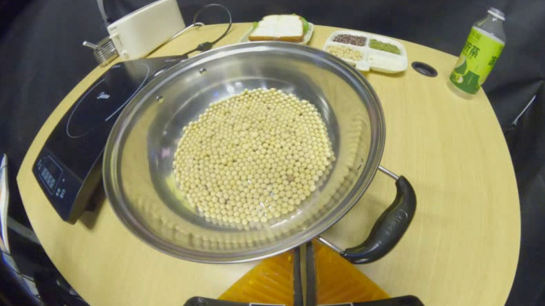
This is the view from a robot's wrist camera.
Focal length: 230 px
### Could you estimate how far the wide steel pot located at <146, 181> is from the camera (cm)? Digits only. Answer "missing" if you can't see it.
20.0

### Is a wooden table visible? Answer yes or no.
Yes

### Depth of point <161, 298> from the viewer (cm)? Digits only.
16.3

